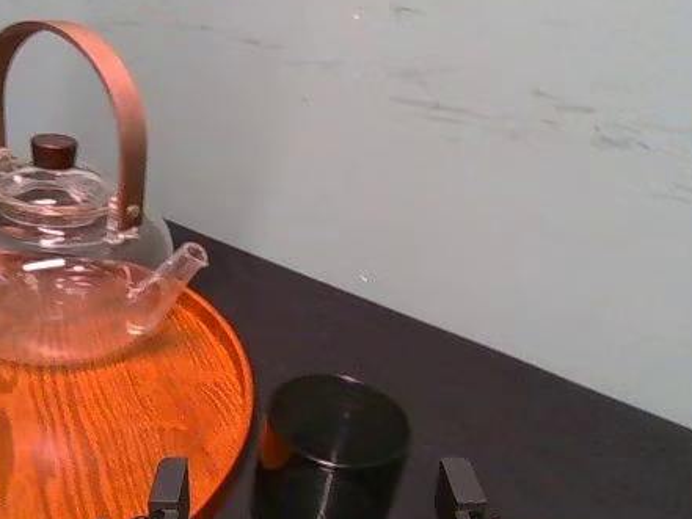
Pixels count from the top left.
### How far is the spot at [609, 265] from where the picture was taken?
44.5 cm.

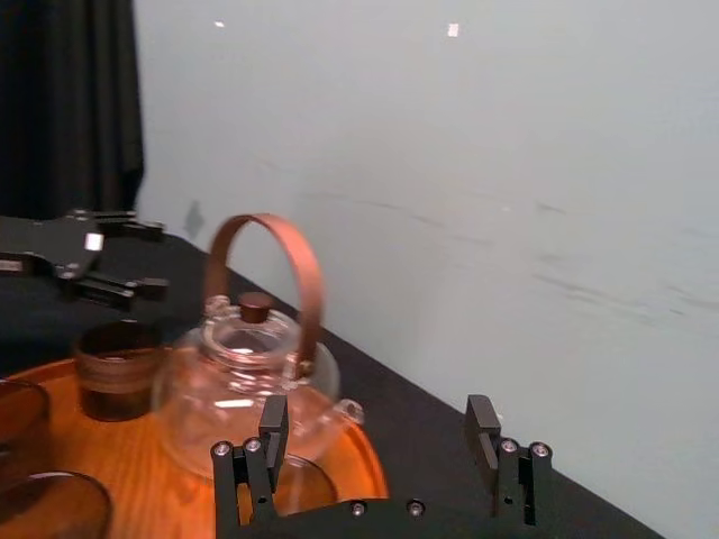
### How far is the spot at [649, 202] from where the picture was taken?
33.7 cm.

